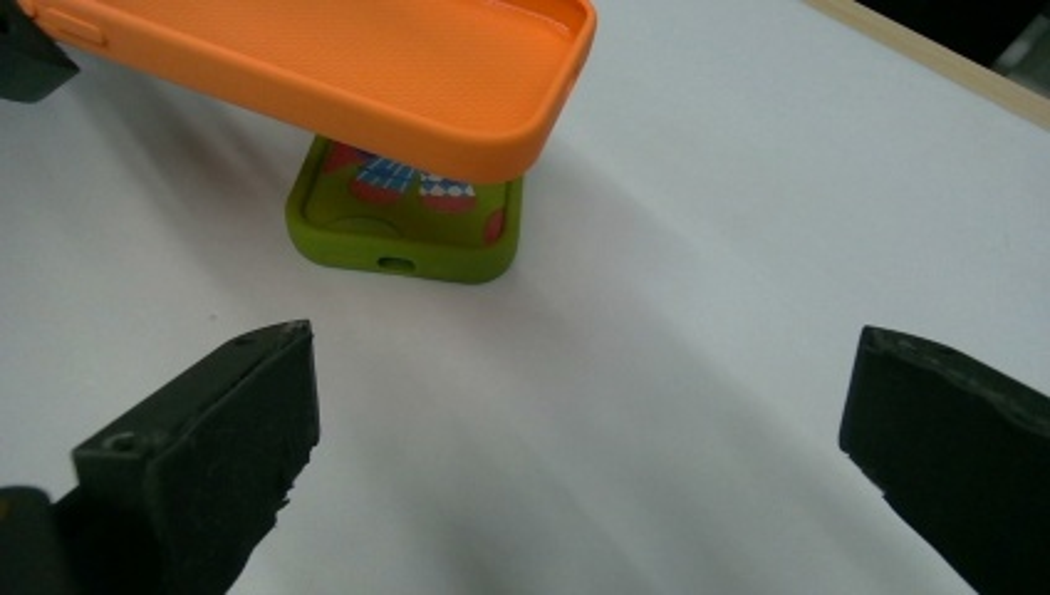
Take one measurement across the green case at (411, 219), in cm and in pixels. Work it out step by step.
Physical size ≈ 7.4 cm
Edges: (291, 194), (517, 242)
Size in the image = √((517 - 291)² + (242 - 194)²) = 231 px
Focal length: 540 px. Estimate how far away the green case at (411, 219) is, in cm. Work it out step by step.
Depth = focal length · physical size / size in the image = 540 · 7.4 / 231 = 17.3 cm
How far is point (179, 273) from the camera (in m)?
0.17
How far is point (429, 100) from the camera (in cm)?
12.3
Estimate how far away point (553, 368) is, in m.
0.16
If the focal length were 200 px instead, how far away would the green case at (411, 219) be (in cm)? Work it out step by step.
Depth = focal length · physical size / size in the image = 200 · 7.4 / 231 = 6.4 cm
